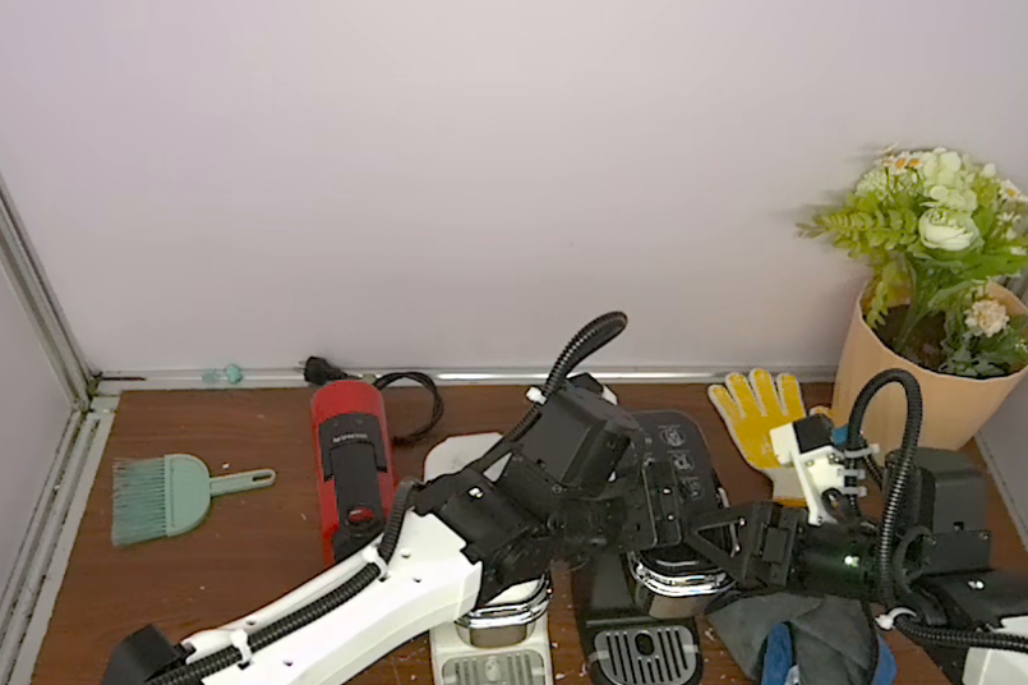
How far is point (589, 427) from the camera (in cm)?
61.3
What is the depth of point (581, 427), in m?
0.616
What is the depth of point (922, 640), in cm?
61.0
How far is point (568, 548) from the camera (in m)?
0.620
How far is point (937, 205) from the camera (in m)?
0.942
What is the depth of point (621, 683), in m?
0.929
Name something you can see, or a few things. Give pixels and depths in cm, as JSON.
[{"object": "blue grey microfiber cloth", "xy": [819, 670], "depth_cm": 92.9}, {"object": "white coffee machine", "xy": [491, 676], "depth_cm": 93.9}, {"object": "black coffee machine", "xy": [653, 585], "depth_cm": 77.0}, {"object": "potted artificial plant", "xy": [946, 307], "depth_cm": 105.8}, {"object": "red coffee machine", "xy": [354, 435], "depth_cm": 91.3}, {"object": "black power cord", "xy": [314, 369], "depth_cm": 125.2}]
